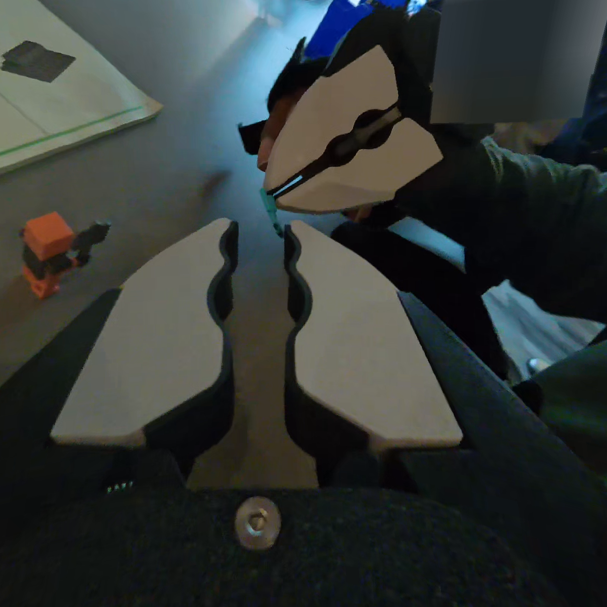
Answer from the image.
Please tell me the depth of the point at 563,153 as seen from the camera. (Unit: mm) 821
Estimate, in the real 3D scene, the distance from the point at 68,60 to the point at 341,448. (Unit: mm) 309
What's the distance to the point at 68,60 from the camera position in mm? 241
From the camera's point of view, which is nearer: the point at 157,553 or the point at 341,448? point at 157,553
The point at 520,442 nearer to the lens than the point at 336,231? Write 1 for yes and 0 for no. 1
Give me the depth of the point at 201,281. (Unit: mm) 95
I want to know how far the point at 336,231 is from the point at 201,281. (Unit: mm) 245
